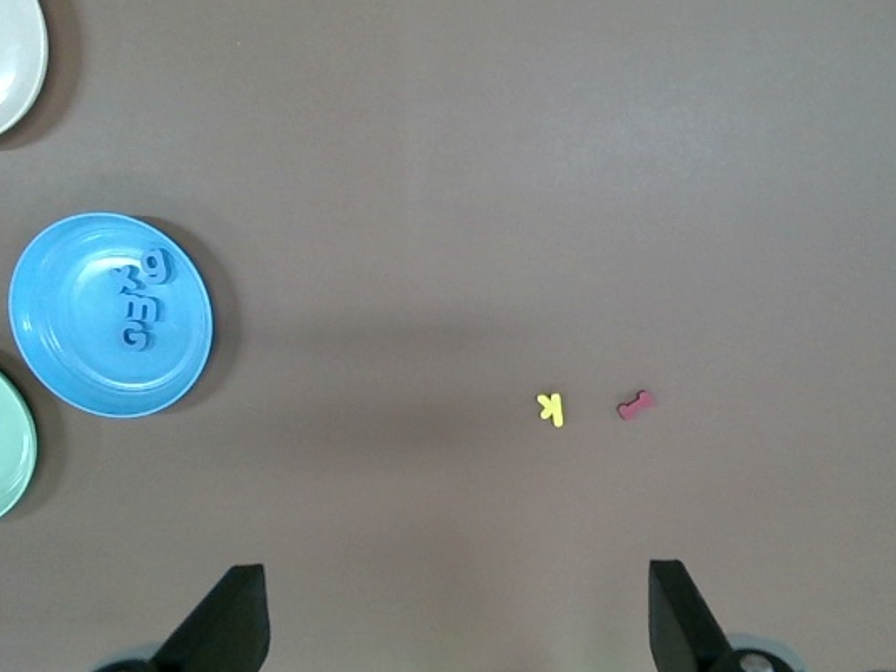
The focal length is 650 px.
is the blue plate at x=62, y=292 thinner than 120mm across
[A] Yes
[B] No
[B] No
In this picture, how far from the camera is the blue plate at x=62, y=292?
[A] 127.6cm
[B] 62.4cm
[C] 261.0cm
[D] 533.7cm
[B] 62.4cm
